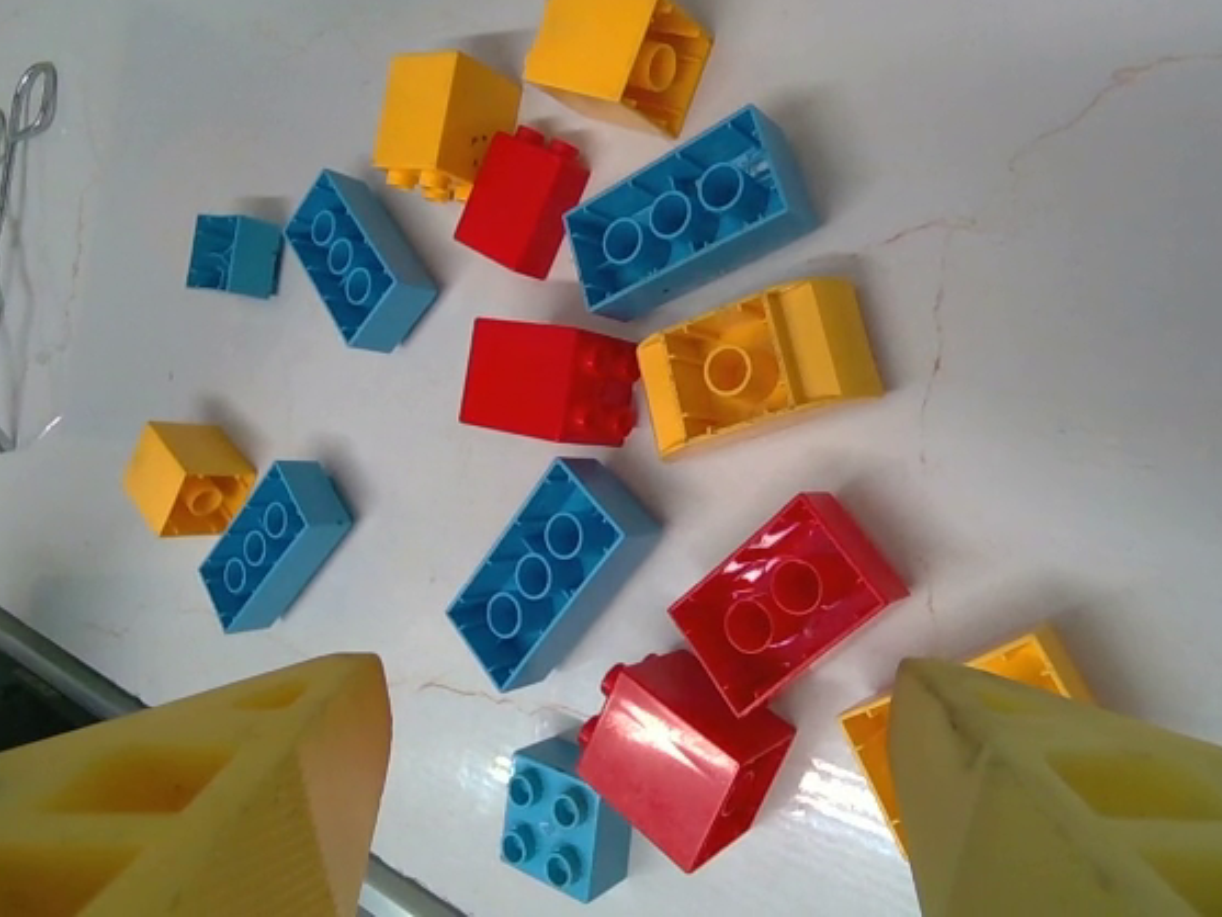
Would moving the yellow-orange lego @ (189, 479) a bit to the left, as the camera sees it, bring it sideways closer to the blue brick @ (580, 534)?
no
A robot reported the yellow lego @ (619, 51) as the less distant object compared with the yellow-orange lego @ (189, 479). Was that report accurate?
yes
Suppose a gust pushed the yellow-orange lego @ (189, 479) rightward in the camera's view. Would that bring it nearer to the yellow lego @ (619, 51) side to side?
yes
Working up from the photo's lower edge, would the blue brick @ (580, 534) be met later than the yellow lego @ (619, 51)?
no
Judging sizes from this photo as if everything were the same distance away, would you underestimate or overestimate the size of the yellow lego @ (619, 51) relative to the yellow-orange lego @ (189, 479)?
overestimate
